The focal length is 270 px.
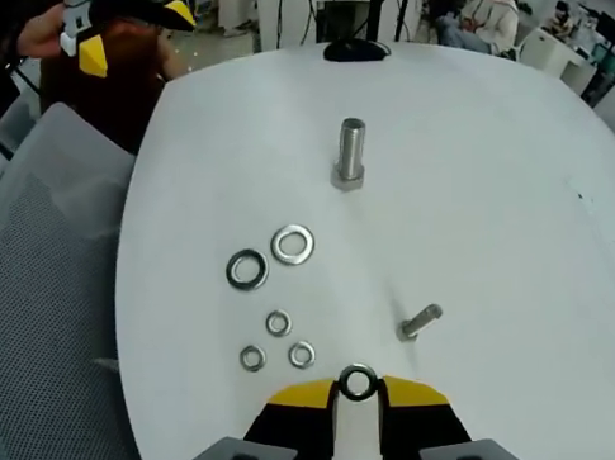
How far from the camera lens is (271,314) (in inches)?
7.58

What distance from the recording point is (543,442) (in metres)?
0.104

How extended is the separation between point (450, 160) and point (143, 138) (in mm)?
423

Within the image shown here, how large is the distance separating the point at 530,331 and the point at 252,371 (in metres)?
0.235

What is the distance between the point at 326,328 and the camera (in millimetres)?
185

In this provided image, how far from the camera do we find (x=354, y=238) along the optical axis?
222 millimetres

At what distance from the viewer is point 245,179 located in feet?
0.878

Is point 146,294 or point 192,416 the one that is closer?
point 192,416

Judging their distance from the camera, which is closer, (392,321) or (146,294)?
(392,321)

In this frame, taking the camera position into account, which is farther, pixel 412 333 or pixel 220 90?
pixel 220 90

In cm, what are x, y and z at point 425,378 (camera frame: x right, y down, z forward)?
(8.2, 10.5, 15.7)

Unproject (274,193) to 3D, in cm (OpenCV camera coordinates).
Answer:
(-3.2, -3.5, 25.4)

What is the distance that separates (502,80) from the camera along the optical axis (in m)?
0.412

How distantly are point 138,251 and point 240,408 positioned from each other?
0.590 ft

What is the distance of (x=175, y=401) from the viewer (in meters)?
0.162

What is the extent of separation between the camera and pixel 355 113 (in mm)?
317

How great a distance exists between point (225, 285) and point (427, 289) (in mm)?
163
